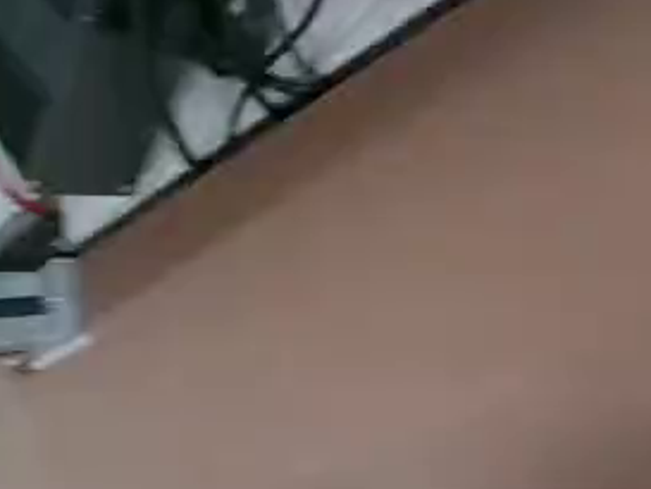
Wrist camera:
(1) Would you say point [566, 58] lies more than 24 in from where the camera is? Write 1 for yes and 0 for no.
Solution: 0
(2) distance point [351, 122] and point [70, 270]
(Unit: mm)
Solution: About 220 mm.
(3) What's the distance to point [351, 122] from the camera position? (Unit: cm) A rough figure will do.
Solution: About 34 cm.
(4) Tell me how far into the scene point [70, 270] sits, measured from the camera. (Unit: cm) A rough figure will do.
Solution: About 50 cm.
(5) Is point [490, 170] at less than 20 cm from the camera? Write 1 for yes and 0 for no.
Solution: 0
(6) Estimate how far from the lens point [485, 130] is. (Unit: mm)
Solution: About 295 mm.
